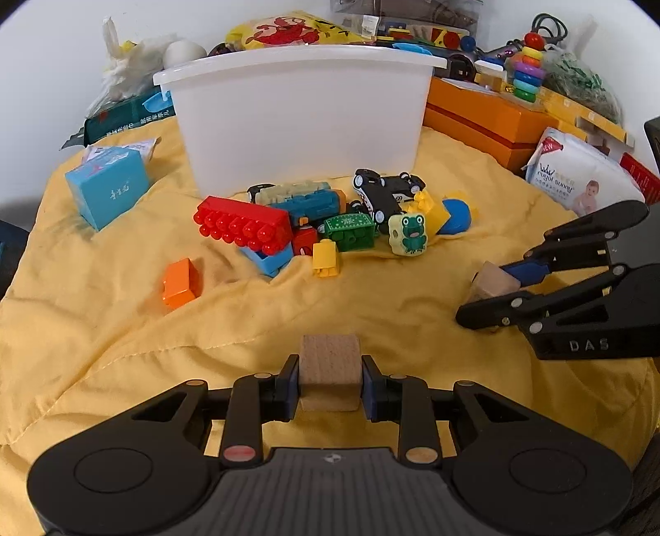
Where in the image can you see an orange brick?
[181,284]

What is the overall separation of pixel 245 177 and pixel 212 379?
0.193m

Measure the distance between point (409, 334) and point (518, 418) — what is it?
10.3cm

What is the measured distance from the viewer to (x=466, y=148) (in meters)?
0.366

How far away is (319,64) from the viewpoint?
0.689 feet

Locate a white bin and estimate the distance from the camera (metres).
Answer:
[301,115], 0.244 metres

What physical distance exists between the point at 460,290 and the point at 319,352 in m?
0.114

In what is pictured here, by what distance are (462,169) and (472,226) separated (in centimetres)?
12.1

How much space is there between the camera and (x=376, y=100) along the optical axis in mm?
250

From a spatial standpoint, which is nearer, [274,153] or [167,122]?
[274,153]

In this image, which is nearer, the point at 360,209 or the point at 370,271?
the point at 370,271

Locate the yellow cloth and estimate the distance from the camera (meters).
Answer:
[124,330], 0.159 meters

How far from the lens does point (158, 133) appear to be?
39.5 cm

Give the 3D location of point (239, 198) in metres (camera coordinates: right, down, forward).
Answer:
(-0.084, -0.066, 0.276)

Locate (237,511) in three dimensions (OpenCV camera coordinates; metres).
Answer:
(-0.016, 0.042, 0.039)

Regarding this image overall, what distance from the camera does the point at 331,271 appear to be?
198 mm

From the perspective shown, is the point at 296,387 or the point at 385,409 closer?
the point at 385,409

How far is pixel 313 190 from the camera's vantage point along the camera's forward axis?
236mm

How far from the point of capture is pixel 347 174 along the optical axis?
30.1 centimetres

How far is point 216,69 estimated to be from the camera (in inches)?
7.37
